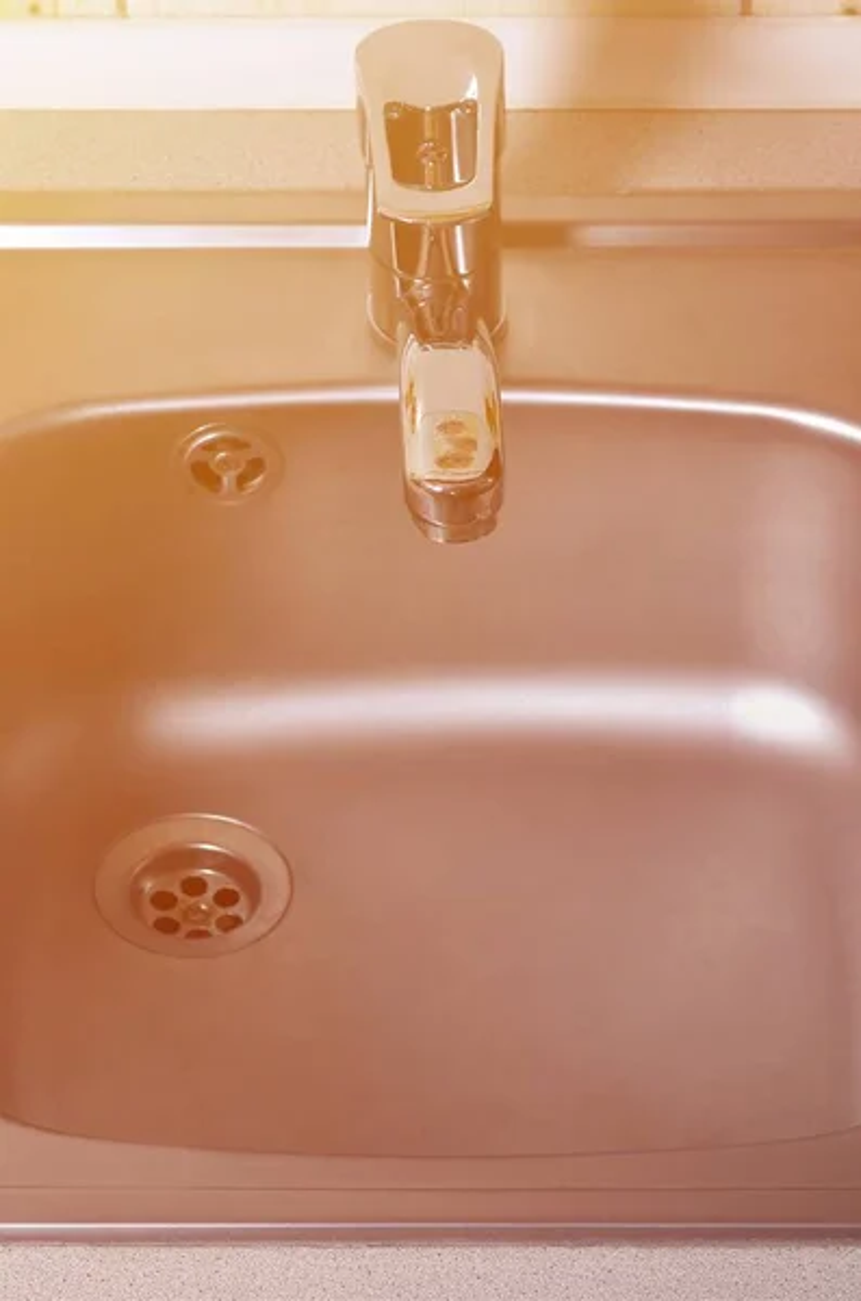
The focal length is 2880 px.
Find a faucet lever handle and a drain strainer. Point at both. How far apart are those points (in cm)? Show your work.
Faucet lever handle: at (430, 118), depth ≈ 104.4 cm
Drain strainer: at (194, 885), depth ≈ 115.3 cm
Gap in the image plane ≈ 30.3 cm
Depth gap = 115.3 - 104.4 = 10.9 cm
Straight-line distance = sqrt(gap in the image plane^2 + depth gap^2) = sqrt(30.3^2 + 10.9^2) = 32.2 cm
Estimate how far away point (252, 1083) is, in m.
1.053
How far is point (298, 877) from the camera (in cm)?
114.2
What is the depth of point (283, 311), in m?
1.148
